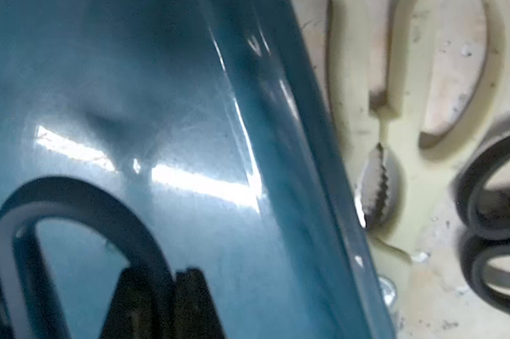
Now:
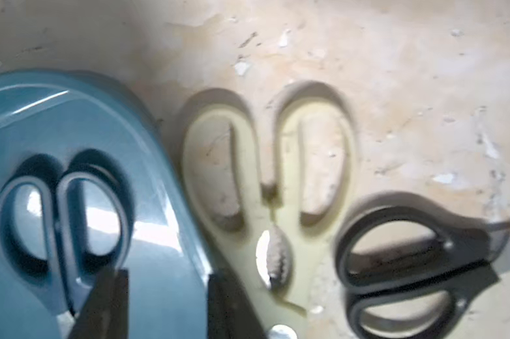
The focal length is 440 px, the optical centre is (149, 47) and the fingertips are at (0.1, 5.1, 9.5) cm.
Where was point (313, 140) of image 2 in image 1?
[444, 31]
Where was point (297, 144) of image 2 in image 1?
[428, 33]
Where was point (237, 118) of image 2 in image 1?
out of view
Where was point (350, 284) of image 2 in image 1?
[479, 226]
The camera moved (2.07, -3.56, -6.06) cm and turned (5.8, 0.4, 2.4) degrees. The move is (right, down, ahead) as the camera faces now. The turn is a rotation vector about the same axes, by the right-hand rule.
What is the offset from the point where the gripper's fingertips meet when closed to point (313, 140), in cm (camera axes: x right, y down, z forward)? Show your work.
Same point in image 1: (444, 31)
Lens distortion: small
Without the rotation = (444, 31) rotated by (-5.8, -0.4, -2.4) degrees = (440, 63)
Parallax in x = 440 − 313 = 127 px
Pixels from centre = 440 − 149 = 291 px
Depth = (focal length × move right − pixels from centre × move ahead) / parallax = (440 × 2.07 − 291 × (-6.06)) / 127 = (910.8 − (-1763.46)) / 127 = 2674.26 / 127 = 21.1 cm
Right of the camera ≈ 7.8 cm
Down from the camera ≈ 4.1 cm
Offset = (right, down, depth) − fingertips = (7.8, 4.1, 21.1) − (0.1, 5.1, 9.5) = (7.7, -1.0, 11.6) cm
Between the fingers? no
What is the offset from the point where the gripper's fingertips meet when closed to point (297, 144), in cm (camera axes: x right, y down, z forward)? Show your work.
Same point in image 1: (428, 33)
Lens distortion: small
Without the rotation = (428, 33) rotated by (-5.8, -0.4, -2.4) degrees = (424, 66)
Parallax in x = 424 − 297 = 127 px
Pixels from centre = 424 − 149 = 275 px
Depth = (focal length × move right − pixels from centre × move ahead) / parallax = (440 × 2.07 − 275 × (-6.06)) / 127 = (910.8 − (-1666.5)) / 127 = 2577.3 / 127 = 20.3 cm
Right of the camera ≈ 6.8 cm
Down from the camera ≈ 4.2 cm
Offset = (right, down, depth) − fingertips = (6.8, 4.2, 20.3) − (0.1, 5.1, 9.5) = (6.7, -0.9, 10.8) cm
Between the fingers? no
